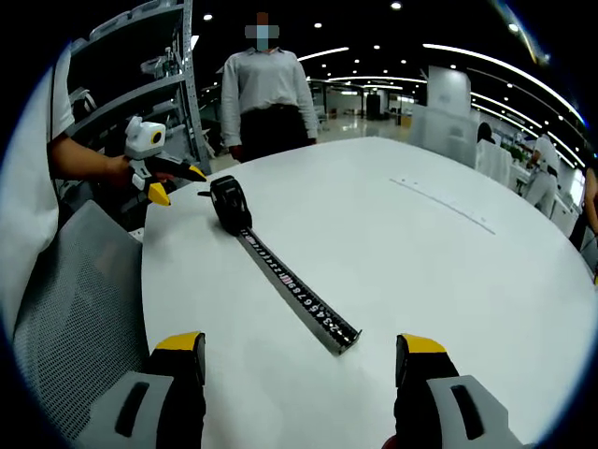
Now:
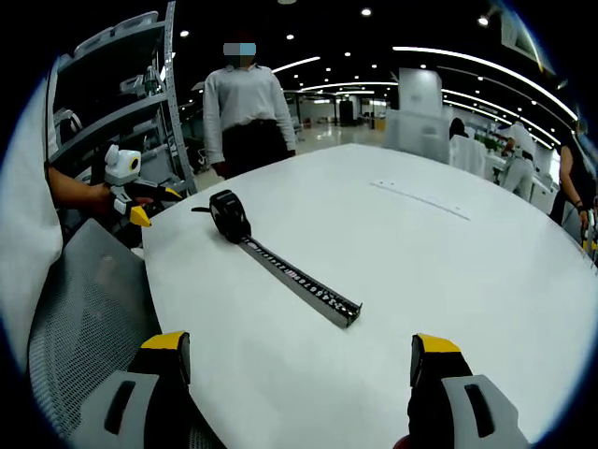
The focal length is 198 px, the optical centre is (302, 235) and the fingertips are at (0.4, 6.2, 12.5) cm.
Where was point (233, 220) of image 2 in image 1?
[231, 209]
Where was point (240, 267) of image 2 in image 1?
[236, 261]
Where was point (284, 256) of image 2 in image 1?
[282, 255]
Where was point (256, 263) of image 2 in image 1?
[252, 260]
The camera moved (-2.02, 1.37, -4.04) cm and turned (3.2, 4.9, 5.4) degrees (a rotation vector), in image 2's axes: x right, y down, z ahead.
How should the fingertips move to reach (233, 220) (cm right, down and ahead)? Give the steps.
In image 1: (231, 209)
Lens distortion: small
With the camera's turn undone = (231, 209) rotated by (-3.2, -4.9, -5.4) degrees = (210, 227)
Parallax in x = 210 − 233 = -23 px
Pixels from centre = 210 − 302 = -92 px
Depth = (focal length × move right − pixels from centre × move ahead) / parallax = (198 × (-2.02) − (-92) × (-4.04)) / (-23) = (-399.96 − 371.68) / (-23) = -771.64 / (-23) = 33.5 cm
Right of the camera ≈ -12.3 cm
Down from the camera ≈ -2.7 cm
From the fingertips = (right, down, depth) − fingertips = (-12.3, -2.7, 33.5) − (0.4, 6.2, 12.5) = (-12.7, -8.9, 21.0) cm
Would the fingertips close on that exact spot? no
